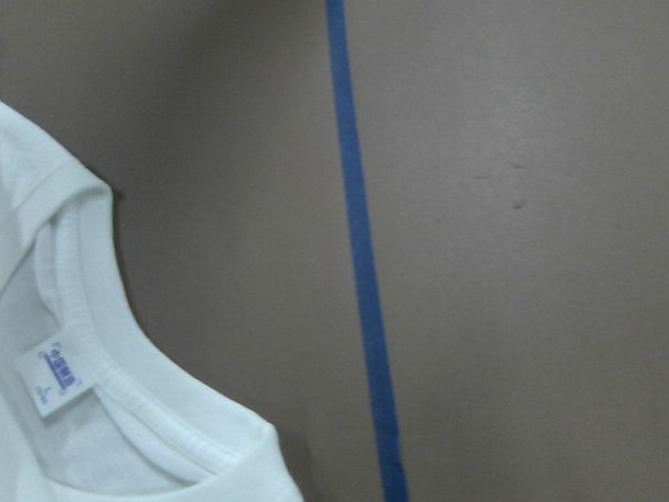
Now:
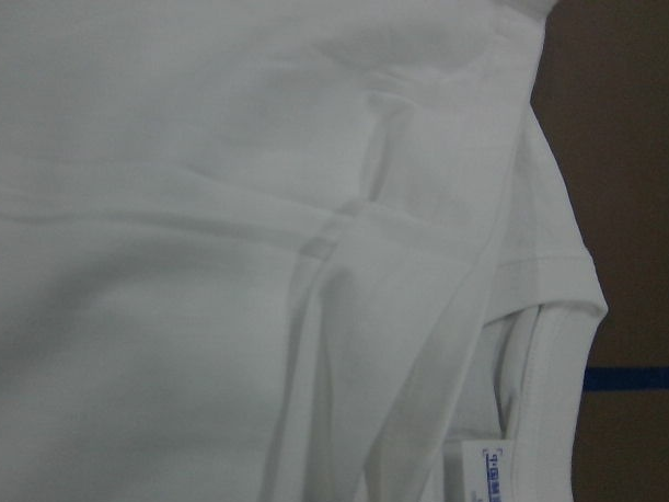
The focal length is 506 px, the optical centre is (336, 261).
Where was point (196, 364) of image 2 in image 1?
out of view
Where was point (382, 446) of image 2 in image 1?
out of view
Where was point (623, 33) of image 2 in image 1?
out of view
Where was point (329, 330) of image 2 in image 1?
out of view
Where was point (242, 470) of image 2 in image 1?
out of view
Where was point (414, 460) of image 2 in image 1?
out of view
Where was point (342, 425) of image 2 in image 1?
out of view
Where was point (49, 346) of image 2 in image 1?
out of view
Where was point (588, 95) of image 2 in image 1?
out of view
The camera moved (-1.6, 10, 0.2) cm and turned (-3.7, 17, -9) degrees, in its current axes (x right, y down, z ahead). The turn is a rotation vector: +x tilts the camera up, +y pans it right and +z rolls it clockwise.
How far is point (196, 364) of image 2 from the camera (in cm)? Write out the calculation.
Same point in image 1: out of view, so can't triangulate
Estimated depth ≈ 17.3 cm
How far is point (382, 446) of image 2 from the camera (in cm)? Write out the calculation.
Same point in image 1: out of view, so can't triangulate
Estimated depth ≈ 17.0 cm
